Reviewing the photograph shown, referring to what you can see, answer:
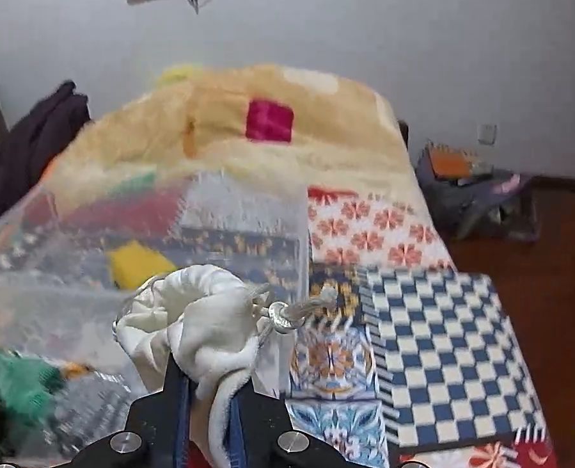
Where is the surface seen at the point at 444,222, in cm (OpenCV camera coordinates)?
(57.6, -5.1, 136.0)

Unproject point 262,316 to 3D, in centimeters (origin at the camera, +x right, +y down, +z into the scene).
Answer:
(-0.7, 2.5, 11.8)

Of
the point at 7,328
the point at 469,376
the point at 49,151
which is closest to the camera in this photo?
the point at 7,328

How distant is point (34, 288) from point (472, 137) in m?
1.747

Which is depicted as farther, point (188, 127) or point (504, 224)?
point (504, 224)

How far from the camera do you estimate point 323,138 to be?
70.9cm

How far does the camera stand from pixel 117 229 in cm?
41.0

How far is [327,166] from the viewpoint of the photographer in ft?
2.123

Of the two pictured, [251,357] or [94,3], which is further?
[94,3]

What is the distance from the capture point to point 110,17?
128.1 cm

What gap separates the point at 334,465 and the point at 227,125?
686mm

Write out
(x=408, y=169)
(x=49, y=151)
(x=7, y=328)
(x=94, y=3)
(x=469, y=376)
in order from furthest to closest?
1. (x=94, y=3)
2. (x=49, y=151)
3. (x=408, y=169)
4. (x=469, y=376)
5. (x=7, y=328)

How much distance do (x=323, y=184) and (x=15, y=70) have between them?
1580 mm

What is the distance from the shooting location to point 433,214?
4.501ft

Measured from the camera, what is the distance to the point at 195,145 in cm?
69.1

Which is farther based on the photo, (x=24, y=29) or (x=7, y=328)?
(x=24, y=29)

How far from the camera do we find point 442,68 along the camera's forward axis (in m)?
1.412

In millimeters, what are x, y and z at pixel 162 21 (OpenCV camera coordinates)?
(-431, -830, 1312)

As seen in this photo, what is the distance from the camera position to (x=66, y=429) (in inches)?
5.84

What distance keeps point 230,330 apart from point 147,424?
4.1 centimetres

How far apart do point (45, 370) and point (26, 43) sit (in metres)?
1.714

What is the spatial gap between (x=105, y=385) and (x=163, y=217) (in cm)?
29.6

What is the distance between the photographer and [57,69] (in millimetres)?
1377
